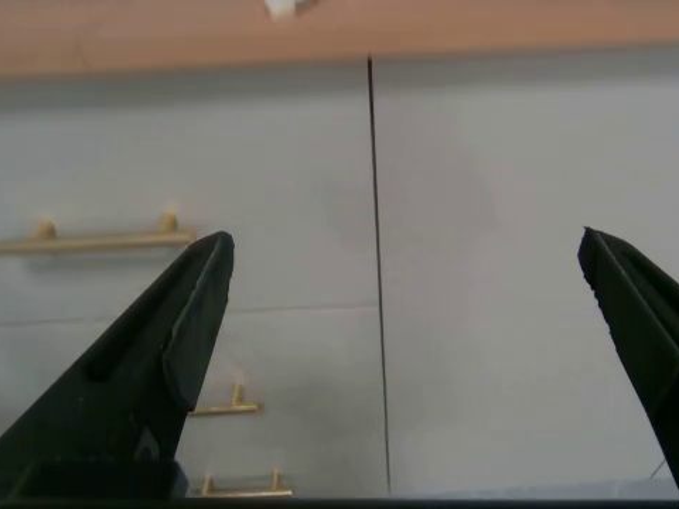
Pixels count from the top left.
[INFO] d(the drawer fronts at column 208, row 156, pixel column 488, row 140): 20.2 centimetres
[INFO] d(pixel column 133, row 48, pixel column 326, row 282): 24.2 centimetres
[INFO] d(pixel column 483, row 110, pixel column 399, row 300): 21.1 centimetres
[INFO] d(pixel column 444, row 129, pixel column 300, row 454): 57.0 centimetres
[INFO] sensor-to-pixel column 300, row 454 distance: 71.1 centimetres
